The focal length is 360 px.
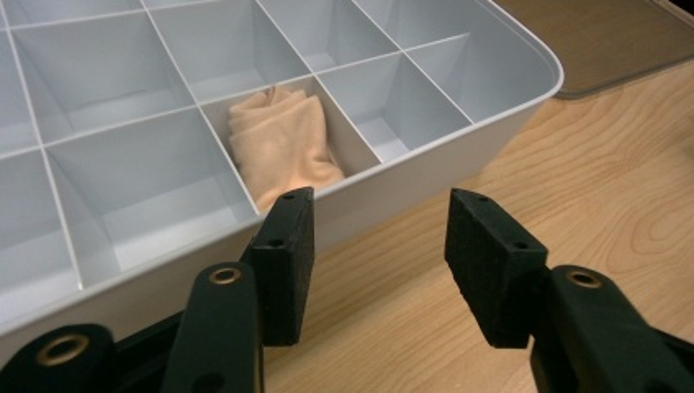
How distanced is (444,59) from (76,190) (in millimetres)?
224

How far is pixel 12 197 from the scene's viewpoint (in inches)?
5.80

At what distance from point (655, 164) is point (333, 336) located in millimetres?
296

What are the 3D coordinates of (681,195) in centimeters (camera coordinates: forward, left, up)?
(27.1, -25.7, 0.1)

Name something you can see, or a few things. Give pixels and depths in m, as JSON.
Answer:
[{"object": "cloth", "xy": [282, 143], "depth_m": 0.172}]

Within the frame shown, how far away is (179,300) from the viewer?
0.114 m

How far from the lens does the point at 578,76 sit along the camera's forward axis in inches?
13.12

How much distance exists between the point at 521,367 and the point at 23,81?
0.890ft

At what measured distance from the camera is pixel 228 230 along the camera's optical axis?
0.366ft

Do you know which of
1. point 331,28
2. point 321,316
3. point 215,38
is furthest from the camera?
point 331,28

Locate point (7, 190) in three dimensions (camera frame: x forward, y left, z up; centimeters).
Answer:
(14.4, 13.9, 0.3)

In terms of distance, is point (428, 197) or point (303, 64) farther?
point (428, 197)

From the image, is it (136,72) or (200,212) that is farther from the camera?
(136,72)

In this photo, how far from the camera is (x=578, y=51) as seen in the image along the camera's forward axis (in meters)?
0.359

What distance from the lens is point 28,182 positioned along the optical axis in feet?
0.478

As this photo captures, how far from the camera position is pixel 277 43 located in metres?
0.212

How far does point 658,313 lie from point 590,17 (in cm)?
35.0

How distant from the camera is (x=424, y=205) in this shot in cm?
22.6
